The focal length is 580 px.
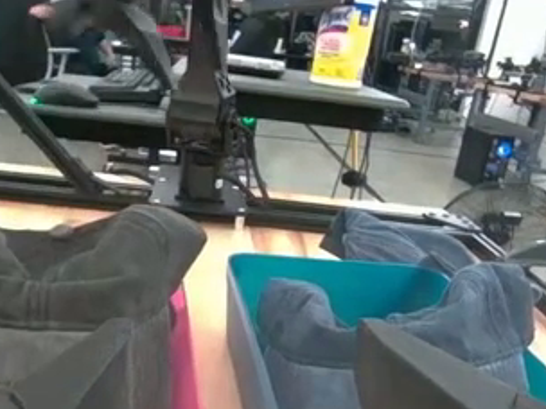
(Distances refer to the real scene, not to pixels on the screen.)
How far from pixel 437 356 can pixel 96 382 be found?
0.051 meters

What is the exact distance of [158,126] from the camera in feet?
3.491

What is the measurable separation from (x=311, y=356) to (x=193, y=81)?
42.1 centimetres

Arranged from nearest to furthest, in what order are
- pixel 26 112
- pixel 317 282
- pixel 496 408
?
pixel 496 408, pixel 317 282, pixel 26 112

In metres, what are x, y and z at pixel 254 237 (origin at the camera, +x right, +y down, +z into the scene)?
(-0.026, 0.042, 0.724)

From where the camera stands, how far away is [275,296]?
1.293ft

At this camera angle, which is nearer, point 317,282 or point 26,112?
point 317,282

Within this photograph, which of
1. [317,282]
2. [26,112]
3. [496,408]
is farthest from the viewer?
[26,112]

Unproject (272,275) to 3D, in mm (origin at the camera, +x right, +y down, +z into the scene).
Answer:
(-2, 60, 490)

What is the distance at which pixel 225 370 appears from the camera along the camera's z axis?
44.4cm

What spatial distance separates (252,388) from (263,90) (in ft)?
2.681

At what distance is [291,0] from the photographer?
4.045 ft

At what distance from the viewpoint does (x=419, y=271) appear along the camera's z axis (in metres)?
0.520

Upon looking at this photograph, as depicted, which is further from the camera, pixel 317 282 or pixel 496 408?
pixel 317 282

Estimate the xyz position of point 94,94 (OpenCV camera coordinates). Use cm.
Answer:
(-36.6, -22.5, 116.6)

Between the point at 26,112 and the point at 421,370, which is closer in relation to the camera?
the point at 421,370

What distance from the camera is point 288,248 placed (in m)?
0.710

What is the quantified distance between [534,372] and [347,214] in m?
0.263

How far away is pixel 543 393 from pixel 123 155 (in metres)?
0.860

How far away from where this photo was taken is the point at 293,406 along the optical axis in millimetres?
345

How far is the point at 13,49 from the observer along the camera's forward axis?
458.0 centimetres

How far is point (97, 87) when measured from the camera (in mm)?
1191

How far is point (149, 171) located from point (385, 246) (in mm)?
451
